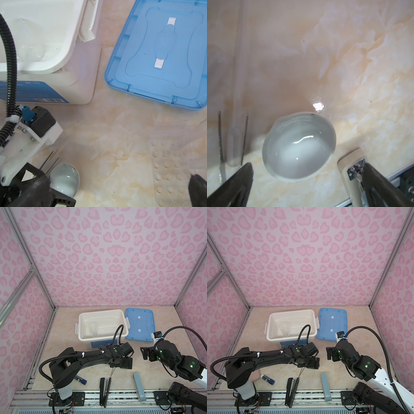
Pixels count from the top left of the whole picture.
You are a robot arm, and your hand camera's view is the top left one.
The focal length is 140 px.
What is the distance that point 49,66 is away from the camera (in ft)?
0.620

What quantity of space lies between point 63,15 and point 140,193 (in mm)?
412

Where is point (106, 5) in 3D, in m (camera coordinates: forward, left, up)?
(0.481, -0.013, 0.310)

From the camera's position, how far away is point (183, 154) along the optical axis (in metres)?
0.262

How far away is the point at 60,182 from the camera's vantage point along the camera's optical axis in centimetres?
30.2

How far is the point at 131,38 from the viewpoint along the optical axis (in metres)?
0.392

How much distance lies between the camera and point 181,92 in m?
0.300

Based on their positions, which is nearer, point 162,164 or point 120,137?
point 162,164

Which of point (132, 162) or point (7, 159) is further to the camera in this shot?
point (132, 162)

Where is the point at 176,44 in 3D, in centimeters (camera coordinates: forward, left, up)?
(34.9, -18.8, 14.3)

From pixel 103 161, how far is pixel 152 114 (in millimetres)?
138

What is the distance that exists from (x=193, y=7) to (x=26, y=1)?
44.2cm

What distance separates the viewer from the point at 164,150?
273 mm

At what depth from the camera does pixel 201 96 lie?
287 millimetres

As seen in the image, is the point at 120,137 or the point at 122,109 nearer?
the point at 120,137

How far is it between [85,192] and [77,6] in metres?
0.306

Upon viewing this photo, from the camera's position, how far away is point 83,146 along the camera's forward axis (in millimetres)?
319
